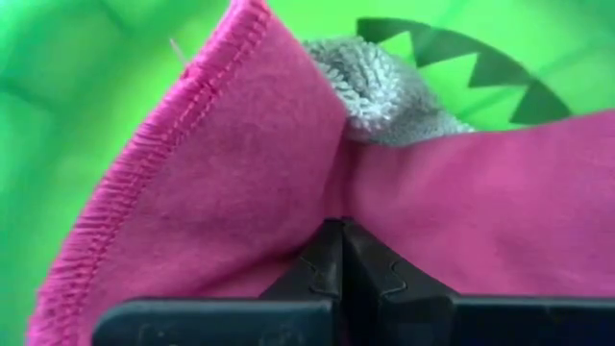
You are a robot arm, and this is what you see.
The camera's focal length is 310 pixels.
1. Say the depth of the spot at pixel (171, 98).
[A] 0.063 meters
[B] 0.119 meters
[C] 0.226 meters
A
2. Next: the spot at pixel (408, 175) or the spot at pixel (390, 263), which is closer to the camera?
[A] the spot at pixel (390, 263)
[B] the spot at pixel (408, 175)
A
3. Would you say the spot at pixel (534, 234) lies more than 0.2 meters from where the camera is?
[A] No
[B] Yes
A
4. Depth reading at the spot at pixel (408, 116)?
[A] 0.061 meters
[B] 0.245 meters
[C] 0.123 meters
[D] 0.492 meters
C
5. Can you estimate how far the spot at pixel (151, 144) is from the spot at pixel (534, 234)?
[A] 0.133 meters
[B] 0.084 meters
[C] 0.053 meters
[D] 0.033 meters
A
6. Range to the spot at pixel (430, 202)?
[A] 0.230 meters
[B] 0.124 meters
B
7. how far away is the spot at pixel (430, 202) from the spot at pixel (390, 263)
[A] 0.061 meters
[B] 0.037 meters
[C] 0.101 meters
A
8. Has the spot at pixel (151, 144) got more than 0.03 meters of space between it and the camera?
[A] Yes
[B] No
A
